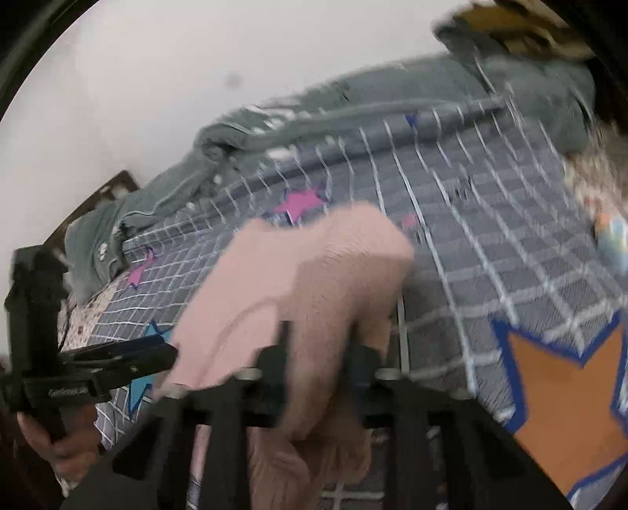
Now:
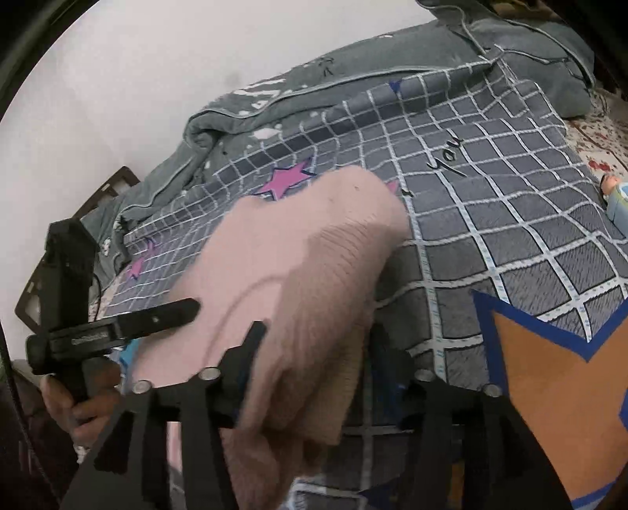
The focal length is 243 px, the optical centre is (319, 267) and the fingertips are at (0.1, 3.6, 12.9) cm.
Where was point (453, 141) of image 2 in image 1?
[464, 175]
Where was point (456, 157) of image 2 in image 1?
[466, 191]
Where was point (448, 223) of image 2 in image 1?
[463, 253]
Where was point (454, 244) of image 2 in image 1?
[470, 272]
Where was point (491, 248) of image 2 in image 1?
[502, 276]
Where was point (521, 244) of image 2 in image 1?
[527, 273]
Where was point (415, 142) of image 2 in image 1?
[428, 175]
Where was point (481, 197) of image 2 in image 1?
[490, 230]
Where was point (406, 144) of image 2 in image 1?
[420, 175]
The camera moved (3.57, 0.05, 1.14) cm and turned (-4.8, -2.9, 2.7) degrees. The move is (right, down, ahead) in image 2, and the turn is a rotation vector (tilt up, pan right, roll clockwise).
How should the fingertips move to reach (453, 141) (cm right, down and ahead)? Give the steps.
In image 1: (464, 175)
Lens distortion: noticeable, but triangulation still works here
With the camera's turn undone = (464, 175) rotated by (4.8, 2.9, -2.7) degrees = (482, 140)
Shift in x = 482 - 453 = 29 px
Pixels from centre = 482 - 319 = 163 px
Depth = (focal length * move right - pixels from centre * move ahead) / shift = (243 * 3.57 - 163 * 1.14) / 29 = (867.51 - 185.82) / 29 = 681.69 / 29 = 23.5 cm
Right of the camera ≈ 16.6 cm
Down from the camera ≈ -15.6 cm
From the fingertips = (right, down, depth) - fingertips = (16.6, -15.6, 23.5) - (0.1, 3.6, 12.9) = (16.5, -19.2, 10.6) cm
If I closed now, would that point be between the fingertips? no
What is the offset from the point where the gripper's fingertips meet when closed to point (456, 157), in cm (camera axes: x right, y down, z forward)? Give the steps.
In image 1: (466, 191)
Lens distortion: too large to triangulate
Depth ≈ 22.1 cm
Right of the camera ≈ 15.5 cm
Down from the camera ≈ -12.4 cm
From the fingertips = (right, down, depth) - fingertips = (15.5, -12.4, 22.1) - (0.1, 3.6, 12.9) = (15.4, -16.0, 9.2) cm
If I closed now, would that point be between the fingertips? no
